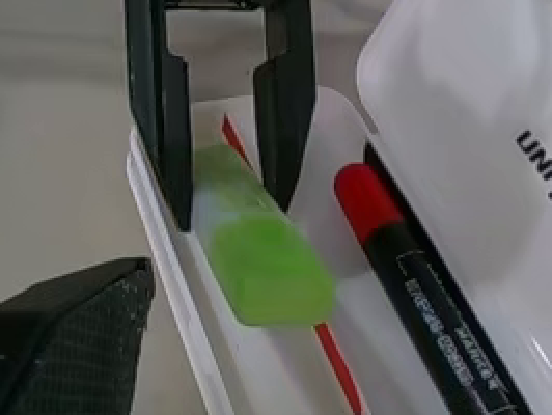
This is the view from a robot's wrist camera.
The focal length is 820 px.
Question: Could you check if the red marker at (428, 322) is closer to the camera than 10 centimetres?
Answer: Nope

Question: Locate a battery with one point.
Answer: Not in this picture

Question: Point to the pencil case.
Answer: (544, 233)

